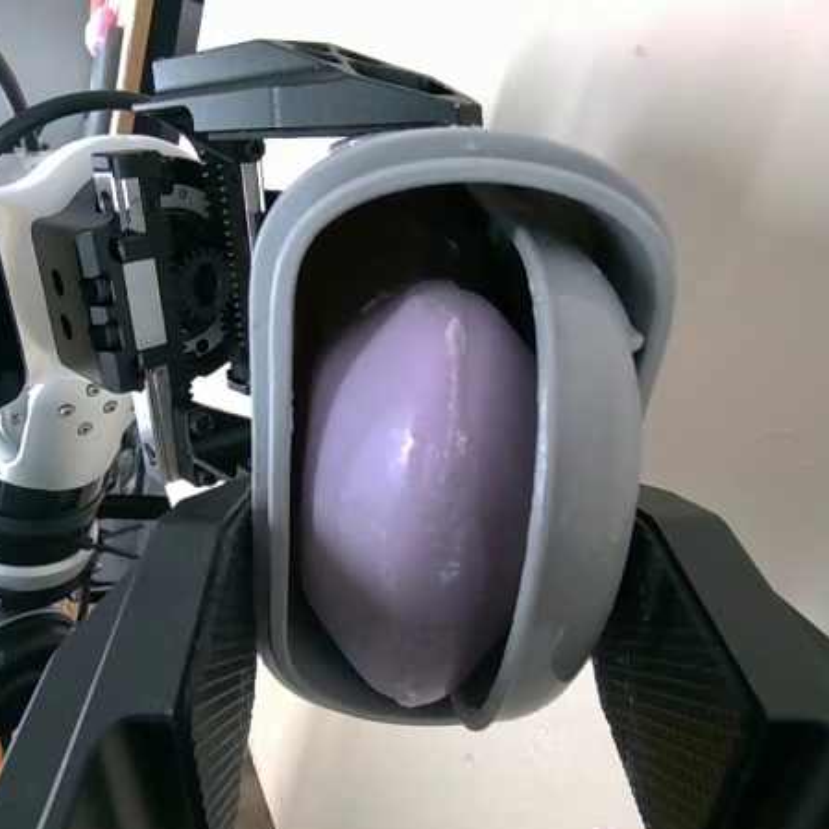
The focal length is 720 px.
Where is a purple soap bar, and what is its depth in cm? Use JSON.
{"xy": [421, 407], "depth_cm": 6.2}
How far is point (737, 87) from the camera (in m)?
0.136
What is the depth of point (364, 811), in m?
0.257
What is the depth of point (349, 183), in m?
0.064
